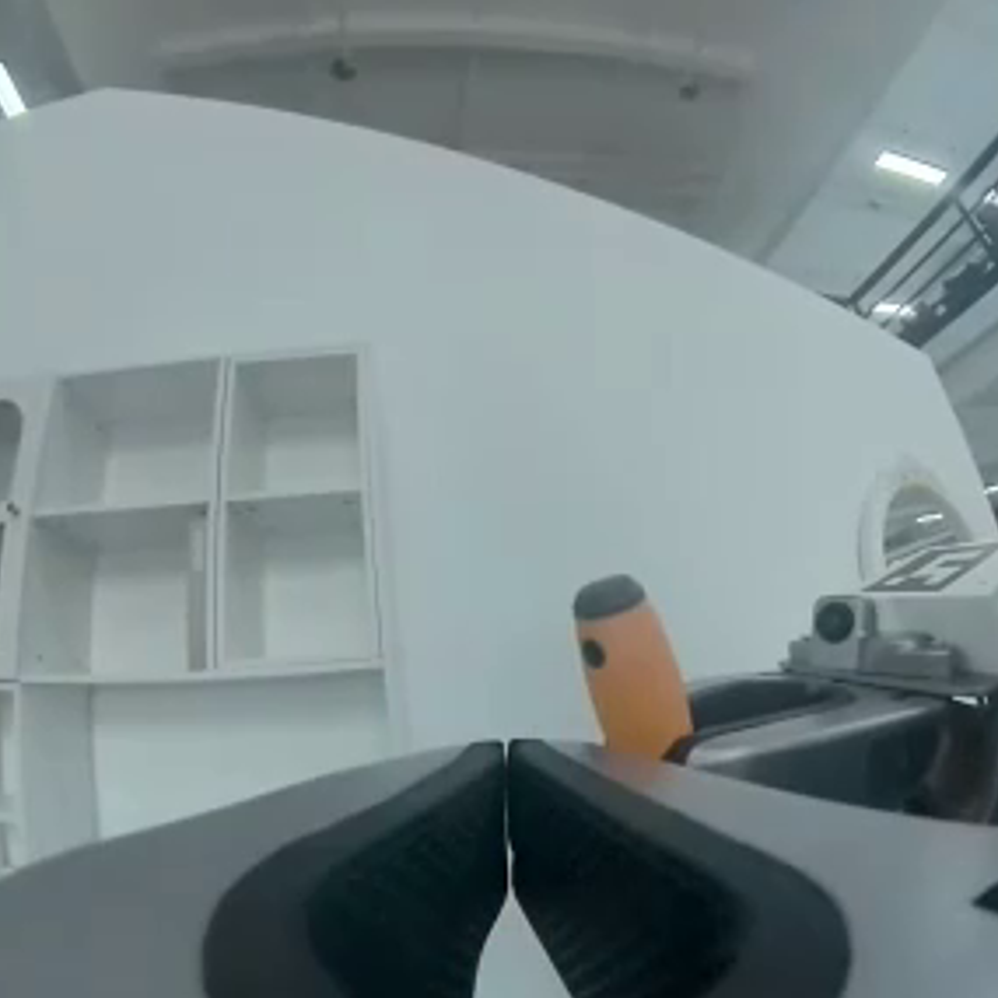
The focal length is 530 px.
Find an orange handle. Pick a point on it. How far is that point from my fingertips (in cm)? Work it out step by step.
Where the fingertips would meet: at (522, 737), depth ~ 11.0 cm
Orange handle: at (628, 670), depth ~ 14.0 cm
Forward = object depth - fingertip depth = 14.0 - 11.0 = 3.0 cm
Right of the fingertips ~ 3.1 cm
Down from the fingertips ~ -0.4 cm
Straight-line distance = sqrt(forward**2 + right**2 + down**2) = sqrt(3.0**2 + 3.1**2 + (-0.4)**2) = 4.3 cm
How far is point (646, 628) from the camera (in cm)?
14.2
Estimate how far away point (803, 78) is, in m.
4.026
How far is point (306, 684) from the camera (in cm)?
104.8
